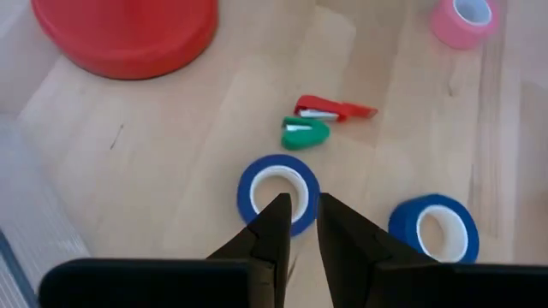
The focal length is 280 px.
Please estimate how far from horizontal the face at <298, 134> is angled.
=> approximately 5 deg
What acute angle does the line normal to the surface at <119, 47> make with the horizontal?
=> approximately 86 deg
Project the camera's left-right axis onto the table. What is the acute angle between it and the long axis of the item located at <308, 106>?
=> approximately 4 deg
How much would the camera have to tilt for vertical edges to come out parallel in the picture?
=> approximately 72 deg
